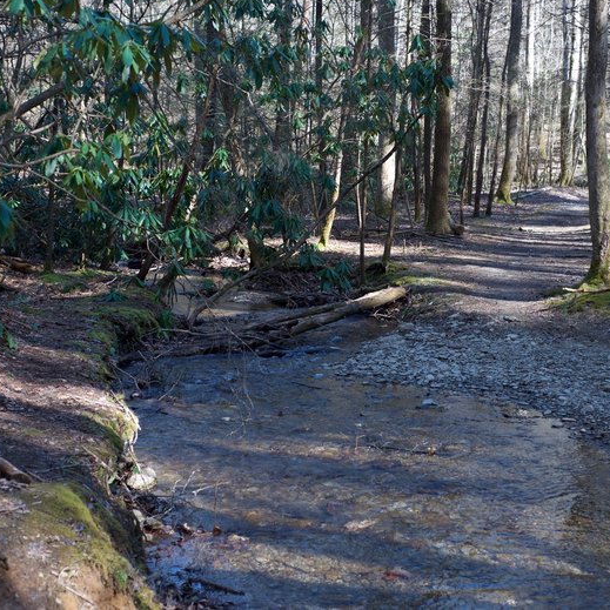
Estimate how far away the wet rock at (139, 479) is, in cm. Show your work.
Edge pixels: (126, 479), (156, 479)
Actual span ≈ 25.2 cm
Apparent span = 156 - 126 = 30 px
Focal length ≈ 780 px
Depth = focal length · actual span / apparent span = 780 · 25.2 / 30 = 655.2 cm
